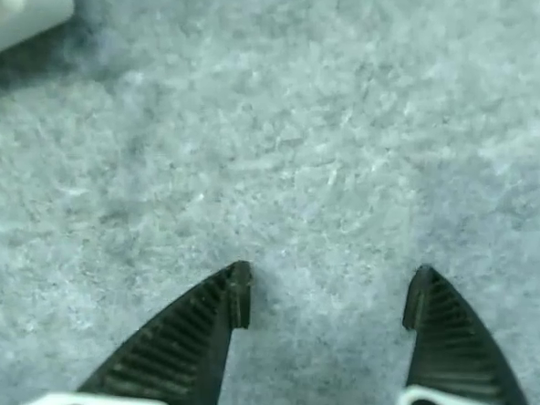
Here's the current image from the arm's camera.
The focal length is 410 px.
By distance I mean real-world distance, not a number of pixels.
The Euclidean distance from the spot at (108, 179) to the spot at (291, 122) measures 5 centimetres.
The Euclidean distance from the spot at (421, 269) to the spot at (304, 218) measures 4 centimetres.
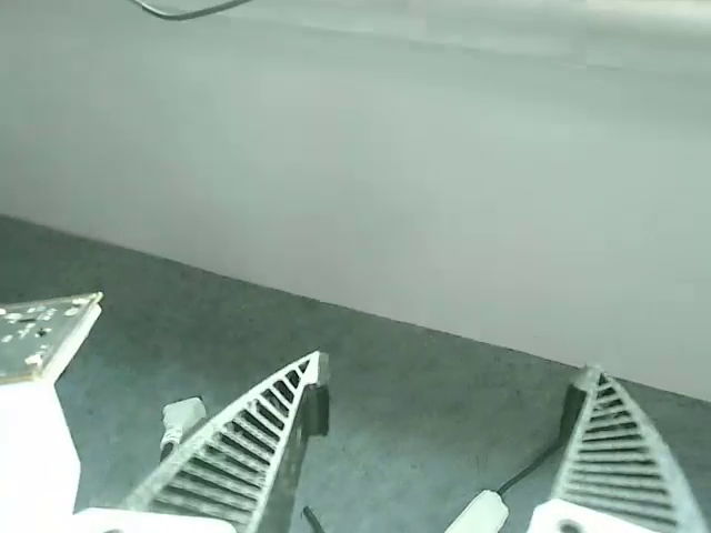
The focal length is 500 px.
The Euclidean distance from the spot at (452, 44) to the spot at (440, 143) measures 6 centimetres.
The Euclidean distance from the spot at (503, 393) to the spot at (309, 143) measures 23 centimetres.
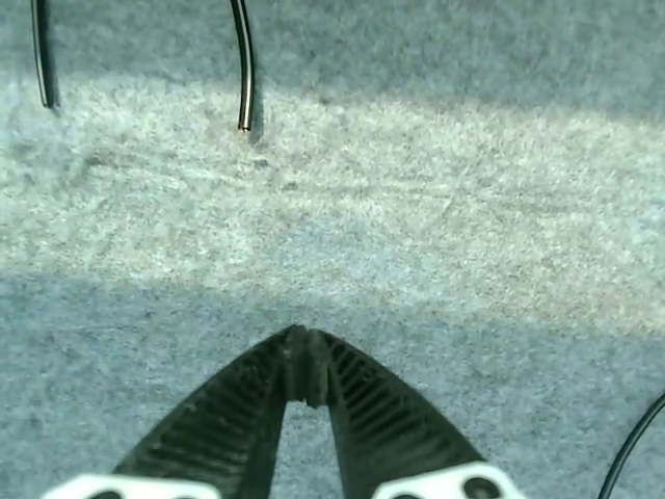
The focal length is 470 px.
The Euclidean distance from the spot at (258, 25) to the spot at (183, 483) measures 16 centimetres.
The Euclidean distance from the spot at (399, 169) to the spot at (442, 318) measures 6 centimetres.
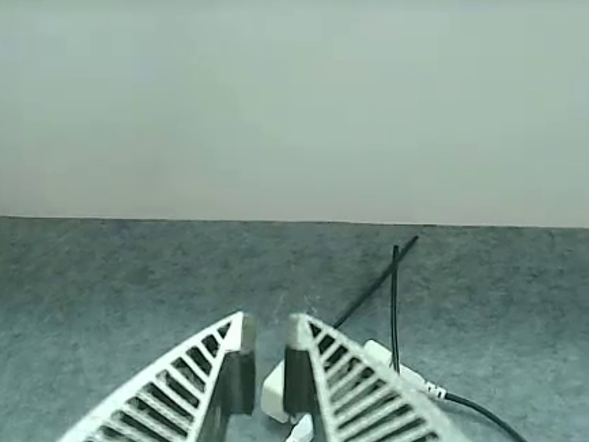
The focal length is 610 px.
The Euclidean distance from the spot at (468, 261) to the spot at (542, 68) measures 16 centimetres.
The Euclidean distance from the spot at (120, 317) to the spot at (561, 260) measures 34 centimetres.
